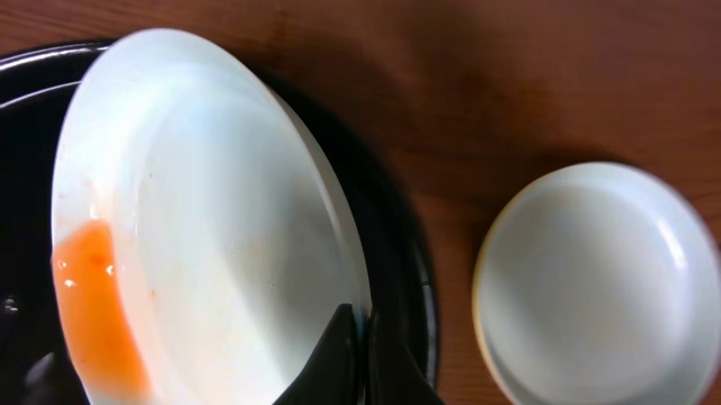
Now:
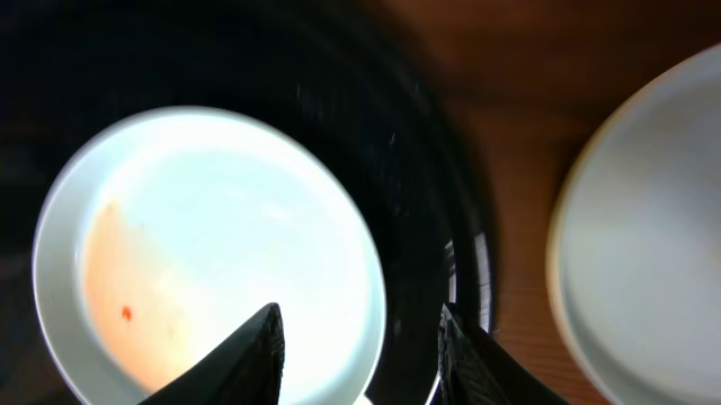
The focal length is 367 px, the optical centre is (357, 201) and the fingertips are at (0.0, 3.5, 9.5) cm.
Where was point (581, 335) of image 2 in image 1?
[499, 366]
